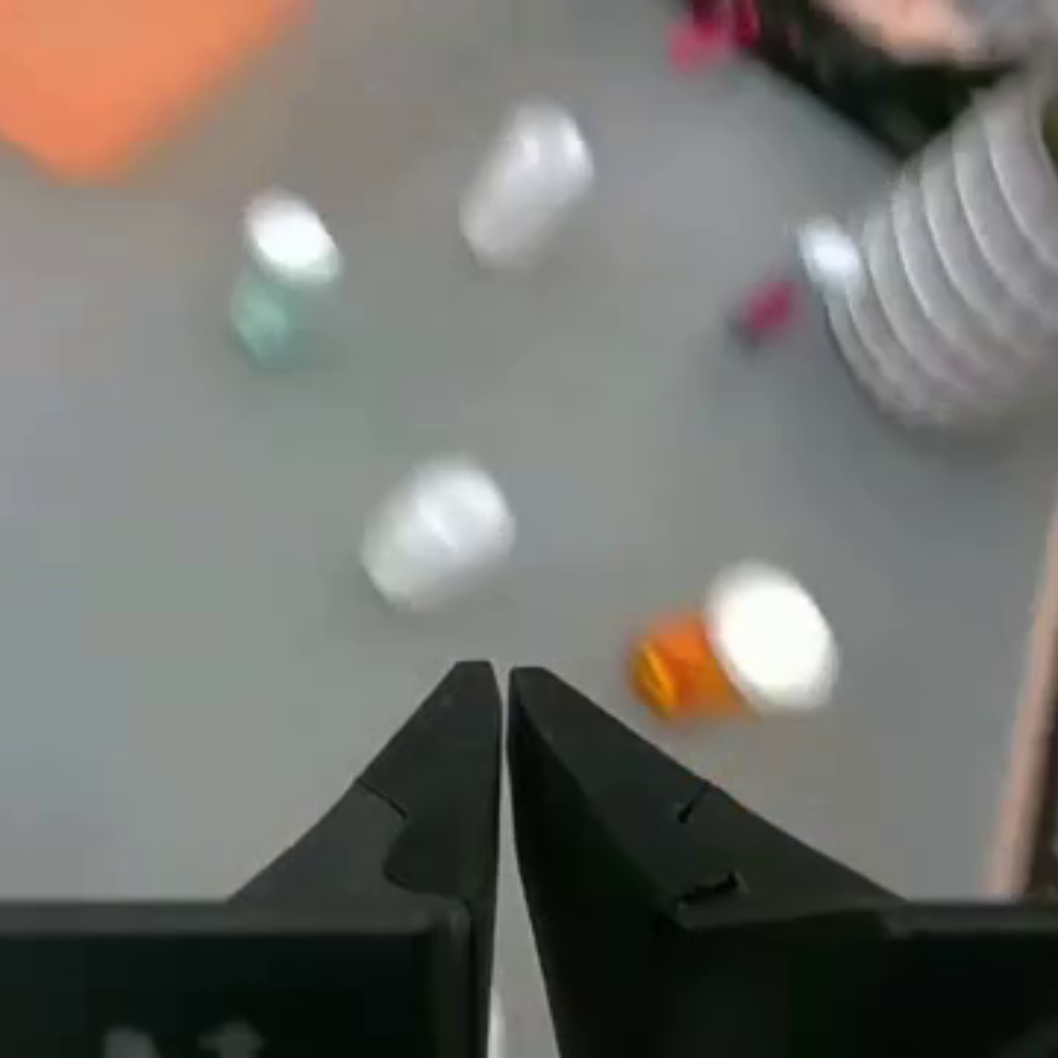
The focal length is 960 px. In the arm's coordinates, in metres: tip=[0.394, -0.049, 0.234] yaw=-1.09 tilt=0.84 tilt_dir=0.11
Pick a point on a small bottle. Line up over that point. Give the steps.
Small bottle: at (283, 289)
Going straight down, the gripper lands at: (185, 864)
Offset right in the image ~ 0.006 m
Offset up in the image ~ 0.185 m
Image right, in the arm's axes = (cos(yaw), sin(yaw)) = (cos(-1.09), sin(-1.09)) = (0.462, -0.887)
Image up, in the arm's axes = (-sin(yaw), cos(yaw)) = (0.887, 0.462)
Move = offset right * image right + offset up * image up = 0.006 * (0.462, -0.887) + 0.185 * (0.887, 0.462) = (0.167, 0.080) m
Target = tip + move = (0.394, -0.049) + (0.167, 0.080) = (0.561, 0.031) m
Distance to move = sqrt(0.167**2 + 0.080**2) = 0.185 m
Already lined up (within 0.02 m)? 0.185 >= 0.02, so no
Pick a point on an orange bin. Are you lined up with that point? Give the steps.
Orange bin: at (80, 74)
Going straight down, the gripper lands at: (185, 864)
Offset right in the image ~ -0.075 m
Offset up in the image ~ 0.292 m
Image right, in the arm's axes = (cos(yaw), sin(yaw)) = (cos(-1.09), sin(-1.09)) = (0.462, -0.887)
Image up, in the arm's axes = (-sin(yaw), cos(yaw)) = (0.887, 0.462)
Move = offset right * image right + offset up * image up = -0.075 * (0.462, -0.887) + 0.292 * (0.887, 0.462) = (0.224, 0.201) m
Target = tip + move = (0.394, -0.049) + (0.224, 0.201) = (0.618, 0.152) m
Distance to move = sqrt(0.224**2 + 0.201**2) = 0.301 m
Lined up (within 0.02 m)? 0.301 >= 0.02, so no
